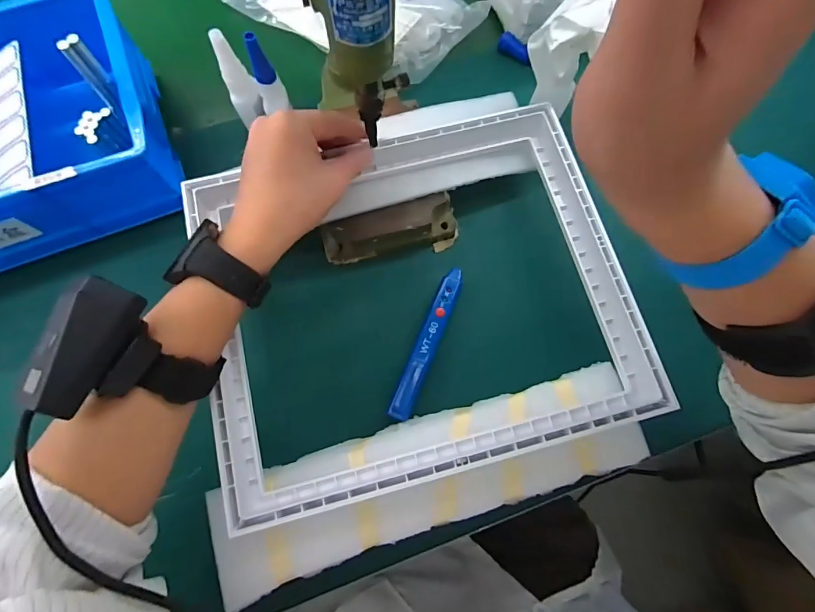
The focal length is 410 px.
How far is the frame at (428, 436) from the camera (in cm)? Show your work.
Edges: (212, 424), (638, 305)
True span ~ 35.4 cm
Span in the image = sqrt((638 - 212)**2 + (424 - 305)**2) = 442 px
Depth = focal length * true span / span in the image = 410 * 35.4 / 442 = 32.8 cm
